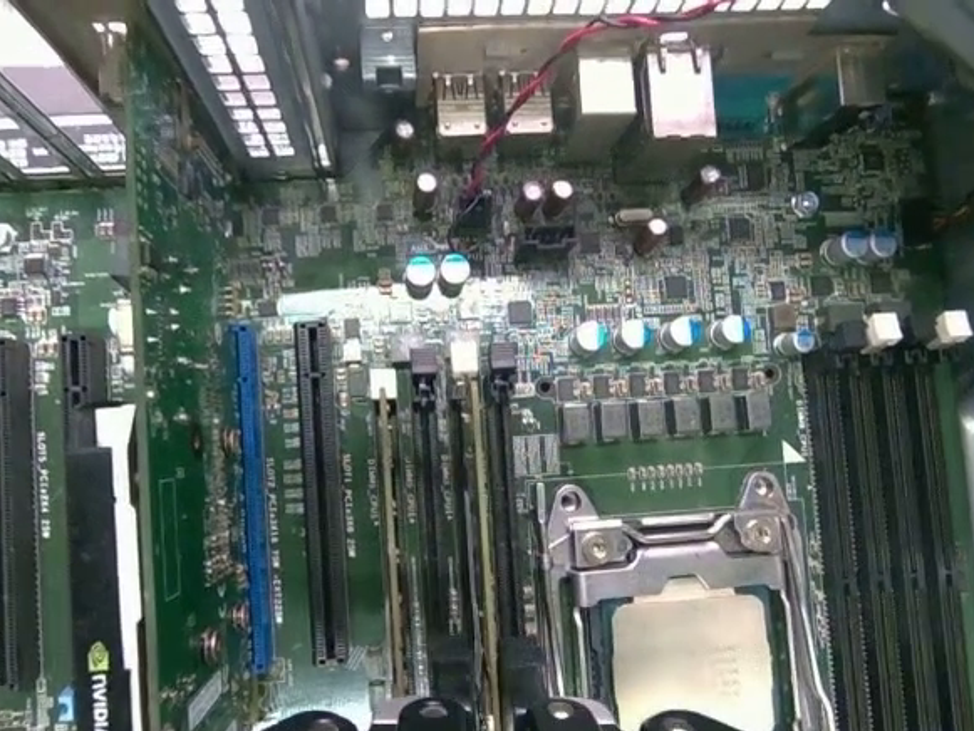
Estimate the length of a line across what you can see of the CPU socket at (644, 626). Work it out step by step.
Real size ≈ 7.4 cm
Edge pixels: (550, 632), (811, 616)
Apparent size = sqrt((811 - 550)^2 + (632 - 616)^2) = 261 px
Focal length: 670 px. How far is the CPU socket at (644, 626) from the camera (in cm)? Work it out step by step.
Depth = focal length * real size / apparent size = 670 * 7.4 / 261 = 19.0 cm
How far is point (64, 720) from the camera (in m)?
0.17
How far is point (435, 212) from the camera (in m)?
0.19
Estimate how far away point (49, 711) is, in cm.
17.2
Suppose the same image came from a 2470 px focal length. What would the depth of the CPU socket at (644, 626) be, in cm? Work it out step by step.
Depth = focal length * real size / apparent size = 2470 * 7.4 / 261 = 70.0 cm
